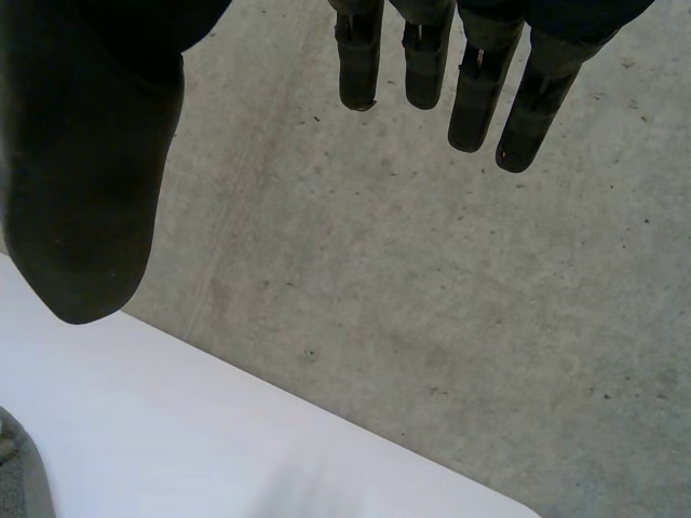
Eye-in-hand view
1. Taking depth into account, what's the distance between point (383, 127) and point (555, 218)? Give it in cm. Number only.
28.7
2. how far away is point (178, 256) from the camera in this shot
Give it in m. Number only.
0.715
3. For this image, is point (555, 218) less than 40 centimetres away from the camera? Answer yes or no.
No
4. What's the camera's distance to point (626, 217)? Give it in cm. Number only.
60.7
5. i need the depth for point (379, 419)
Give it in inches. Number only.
27.1
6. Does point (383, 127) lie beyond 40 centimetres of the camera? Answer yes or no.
Yes
